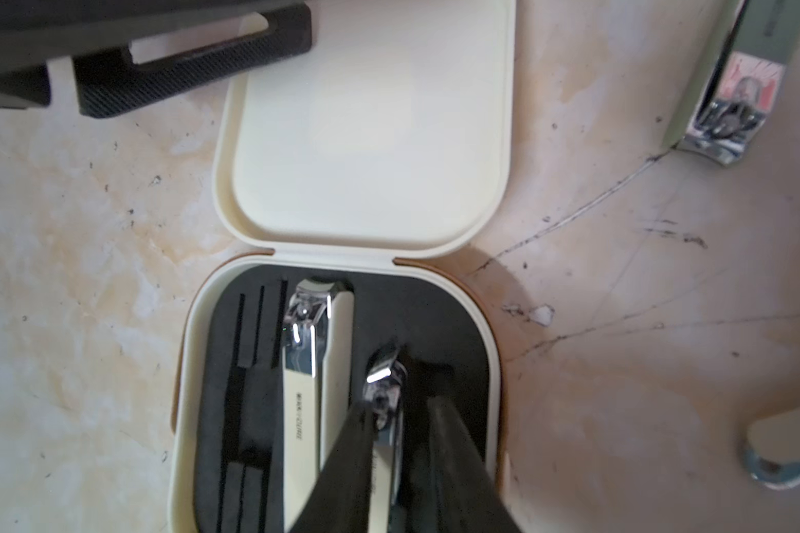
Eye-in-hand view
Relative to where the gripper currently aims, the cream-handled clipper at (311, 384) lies 2.5 centimeters left and 0.3 centimeters up.
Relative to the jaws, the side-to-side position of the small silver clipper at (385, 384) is 0.3 centimeters left.
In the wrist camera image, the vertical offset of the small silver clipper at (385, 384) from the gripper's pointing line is 0.5 centimeters up.
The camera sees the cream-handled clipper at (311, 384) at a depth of 10.6 centimeters.
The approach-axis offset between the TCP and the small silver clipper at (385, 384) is 1.1 centimeters.
